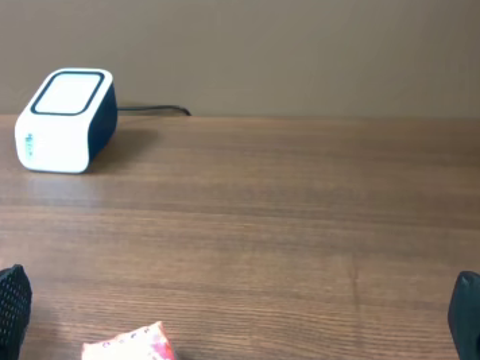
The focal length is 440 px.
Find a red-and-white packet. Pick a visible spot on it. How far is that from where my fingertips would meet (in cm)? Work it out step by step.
Where the fingertips would meet: at (239, 291), depth: about 9.5 cm
Red-and-white packet: at (138, 353), depth: about 25.5 cm
Ahead = object depth - fingertip depth = 25.5 - 9.5 = 16.0 cm
Right of the fingertips: about -5.9 cm
Down from the fingertips: about 9.6 cm
Straight-line distance = sqrt(ahead^2 + right^2 + down^2) = sqrt(16.0^2 + (-5.9)^2 + 9.6^2) = 19.6 cm
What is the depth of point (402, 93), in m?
0.600
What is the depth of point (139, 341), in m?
0.261
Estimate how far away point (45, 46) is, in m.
0.614
